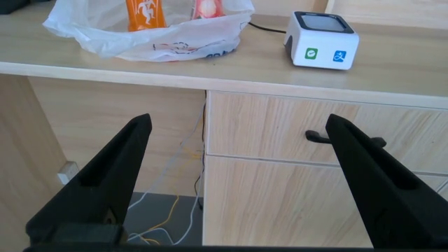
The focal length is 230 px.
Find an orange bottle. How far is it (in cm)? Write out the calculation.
Location: (147, 18)
Opposite edges: (129, 15), (162, 12)
Apparent size = √((162 - 129)² + (15 - 12)²) = 33 px
True size ≈ 5.4 cm
Depth = focal length × true size / apparent size = 230 × 5.4 / 33 = 37.6 cm
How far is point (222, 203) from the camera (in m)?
0.500
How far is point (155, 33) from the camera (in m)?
0.316
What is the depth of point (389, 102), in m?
0.333
